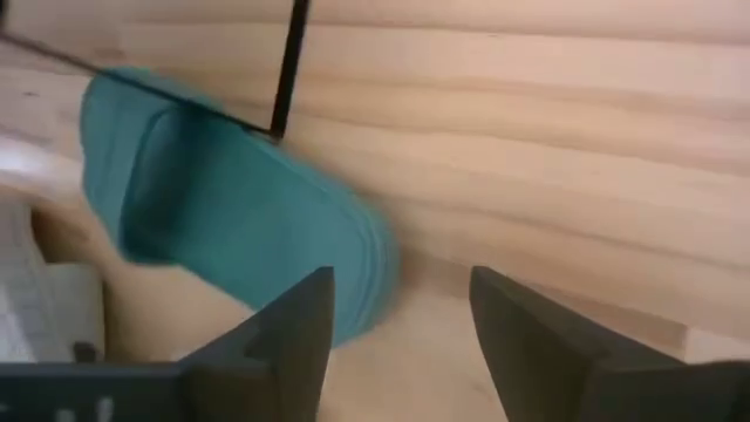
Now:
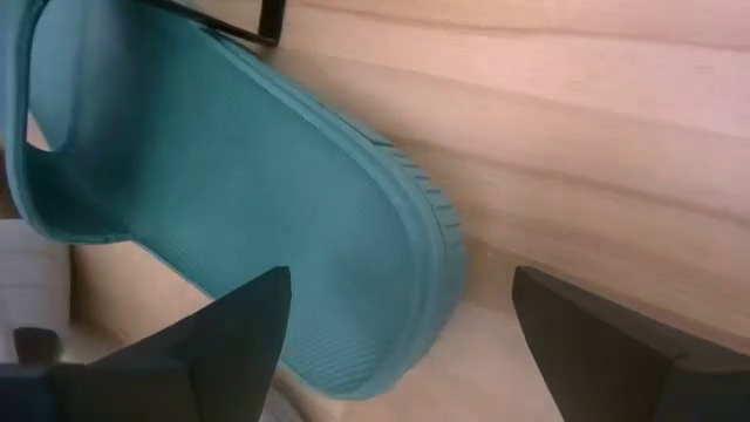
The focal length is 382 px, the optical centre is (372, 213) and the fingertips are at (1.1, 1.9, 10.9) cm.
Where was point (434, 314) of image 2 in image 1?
[377, 296]
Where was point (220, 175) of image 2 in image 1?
[246, 218]
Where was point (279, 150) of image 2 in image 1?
[289, 199]
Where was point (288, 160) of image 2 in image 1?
[295, 204]
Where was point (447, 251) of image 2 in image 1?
[387, 255]
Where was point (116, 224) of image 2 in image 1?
[163, 257]
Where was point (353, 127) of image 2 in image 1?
[335, 184]
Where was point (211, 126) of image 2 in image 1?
[241, 186]
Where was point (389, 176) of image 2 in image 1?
[357, 213]
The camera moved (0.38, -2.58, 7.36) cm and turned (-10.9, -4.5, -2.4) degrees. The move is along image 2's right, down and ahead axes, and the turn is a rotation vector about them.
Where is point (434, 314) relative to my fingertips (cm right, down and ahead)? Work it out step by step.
Match in image 1: (377, 296)
Lens distortion: small
With the camera's turn undone = (377, 296) rotated by (10.9, 4.5, 2.4) degrees = (405, 223)
Shift in y = 223 − 314 = -91 px
Pixels from centre = 223 − 213 = 10 px
Depth = (focal length × move down − pixels from centre × move ahead) / shift = (382 × (-2.58) − 10 × 7.36) / (-91) = (-985.56 − 73.6) / (-91) = -1059.16 / (-91) = 11.6 cm
Right of the camera = (x − centre x) × depth / focal length = (434 − 372) × 11.6 / 382 = 1.9 cm
Down from the camera = (y − centre y) × depth / focal length = (314 − 213) × 11.6 / 382 = 3.1 cm
From the fingertips = (right, down, depth) − fingertips = (1.9, 3.1, 11.6) − (1.1, 1.9, 10.9) = (0.8, 1.2, 0.7) cm
Is that point where the fingertips would close? maybe
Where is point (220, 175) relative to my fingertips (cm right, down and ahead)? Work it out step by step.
Match in image 1: (246, 218)
Lens distortion: small
With the camera's turn undone = (246, 218) rotated by (10.9, 4.5, 2.4) degrees = (278, 141)
Shift in x = 278 − 220 = 58 px
Pixels from centre = 278 − 372 = -94 px
Depth = (focal length × move right − pixels from centre × move ahead) / shift = (382 × 0.38 − (-94) × 7.36) / 58 = (145.16 − (-691.84)) / 58 = 837 / 58 = 14.4 cm
Right of the camera = (x − centre x) × depth / focal length = (220 − 372) × 14.4 / 382 = -5.7 cm
Down from the camera = (y − centre y) × depth / focal length = (175 − 213) × 14.4 / 382 = -1.4 cm
From the fingertips = (right, down, depth) − fingertips = (-5.7, -1.4, 14.4) − (1.1, 1.9, 10.9) = (-6.8, -3.3, 3.5) cm
Is that point where the fingertips would close? no
